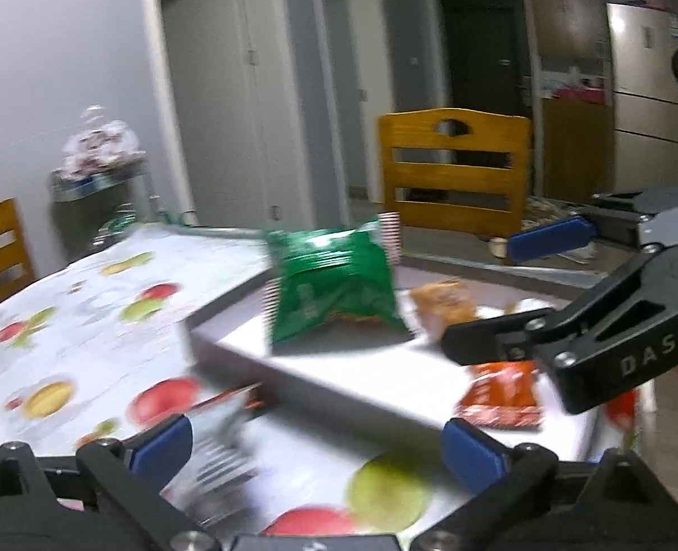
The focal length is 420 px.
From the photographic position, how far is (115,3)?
1289mm

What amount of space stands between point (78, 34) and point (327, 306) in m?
1.65

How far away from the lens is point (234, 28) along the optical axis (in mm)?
2217

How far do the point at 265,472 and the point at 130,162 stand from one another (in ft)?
4.48

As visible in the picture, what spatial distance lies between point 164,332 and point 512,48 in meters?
4.04

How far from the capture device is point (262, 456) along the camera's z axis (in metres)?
0.23

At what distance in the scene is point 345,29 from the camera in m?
3.04

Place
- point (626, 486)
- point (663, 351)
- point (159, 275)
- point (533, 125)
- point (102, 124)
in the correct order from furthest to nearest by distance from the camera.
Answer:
1. point (533, 125)
2. point (102, 124)
3. point (159, 275)
4. point (663, 351)
5. point (626, 486)

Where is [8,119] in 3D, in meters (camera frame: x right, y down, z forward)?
(-1.130, -0.592, 1.047)

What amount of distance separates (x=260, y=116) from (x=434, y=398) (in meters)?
2.49

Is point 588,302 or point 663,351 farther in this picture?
point 588,302

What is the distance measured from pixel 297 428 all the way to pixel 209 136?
2.71m

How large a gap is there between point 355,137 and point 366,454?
3.35 metres

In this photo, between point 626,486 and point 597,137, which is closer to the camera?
point 626,486

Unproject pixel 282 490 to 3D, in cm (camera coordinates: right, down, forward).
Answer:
(-3.1, 12.0, 21.0)

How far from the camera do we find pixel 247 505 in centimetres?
20.1

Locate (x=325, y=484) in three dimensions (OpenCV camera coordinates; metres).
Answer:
(-0.006, 0.116, 0.212)

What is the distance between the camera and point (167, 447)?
0.11m

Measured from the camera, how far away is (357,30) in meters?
3.09

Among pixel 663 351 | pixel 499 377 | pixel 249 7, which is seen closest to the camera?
pixel 663 351

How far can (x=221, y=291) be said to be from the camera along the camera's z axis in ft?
1.53

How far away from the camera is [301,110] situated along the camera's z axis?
7.811 ft

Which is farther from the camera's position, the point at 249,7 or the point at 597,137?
the point at 597,137
